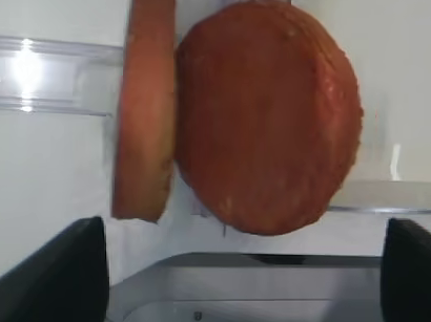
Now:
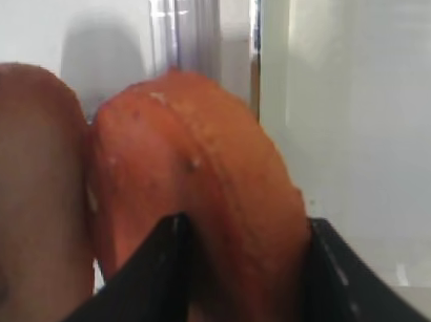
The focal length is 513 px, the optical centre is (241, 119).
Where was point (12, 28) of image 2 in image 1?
out of view
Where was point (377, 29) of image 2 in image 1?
[351, 11]
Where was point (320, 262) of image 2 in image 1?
on the gripper
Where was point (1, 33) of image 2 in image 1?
out of view
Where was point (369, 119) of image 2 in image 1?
hidden
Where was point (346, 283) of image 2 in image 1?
on the gripper
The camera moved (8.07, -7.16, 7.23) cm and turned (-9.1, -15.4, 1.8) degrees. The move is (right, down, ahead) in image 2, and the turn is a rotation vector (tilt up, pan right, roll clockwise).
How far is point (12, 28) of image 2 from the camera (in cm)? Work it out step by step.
In image 1: out of view, so can't triangulate
Depth ≈ 16.9 cm
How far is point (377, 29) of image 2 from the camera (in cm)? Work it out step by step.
In image 1: (351, 11)
Lens distortion: small
Without the rotation = (351, 11) rotated by (9.1, 15.4, -1.8) degrees = (513, -101)
Shift in x = 513 - 377 = 136 px
Pixels from centre = 513 - 241 = 272 px
Depth = (focal length × move right - pixels from centre × move ahead) / shift = (513 × 8.07 - 272 × 7.23) / 136 = (4139.91 - 1966.56) / 136 = 2173.35 / 136 = 16.0 cm
